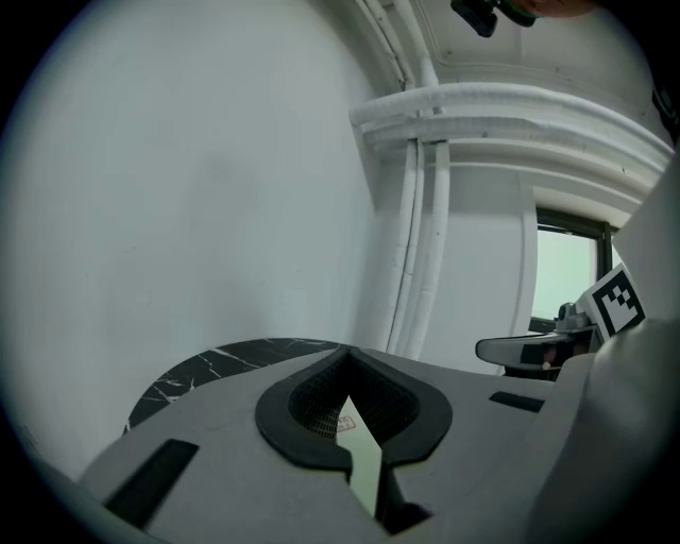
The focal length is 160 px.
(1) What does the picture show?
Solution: A fisheye view of a white-walled room with white pipes, a window, and a grey surface with a black-rimmed opening in front.
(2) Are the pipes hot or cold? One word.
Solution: Unknown
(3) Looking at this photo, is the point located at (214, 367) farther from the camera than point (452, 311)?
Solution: No
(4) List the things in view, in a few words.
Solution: Pipes, walls, window, black-and-white square marker, grey surface, black-rimmed opening
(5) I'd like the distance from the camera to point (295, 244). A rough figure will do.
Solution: Approx. 638 mm
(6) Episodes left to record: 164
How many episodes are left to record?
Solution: 164 episodes
